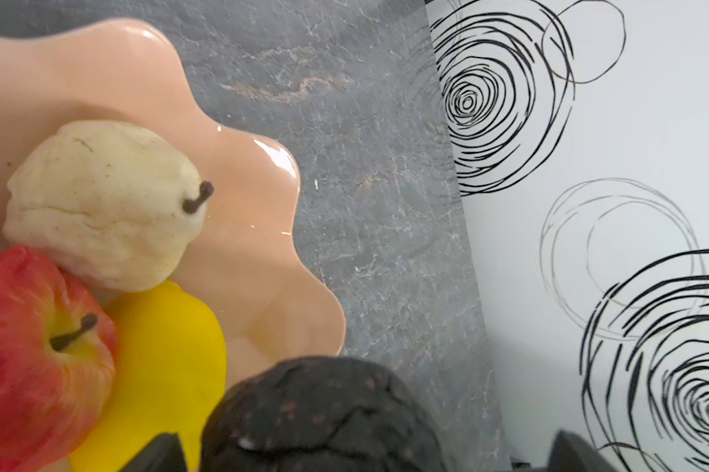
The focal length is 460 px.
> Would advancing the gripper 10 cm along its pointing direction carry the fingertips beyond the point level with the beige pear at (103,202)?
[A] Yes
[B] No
[A]
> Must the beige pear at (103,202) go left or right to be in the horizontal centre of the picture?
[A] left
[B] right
[B]
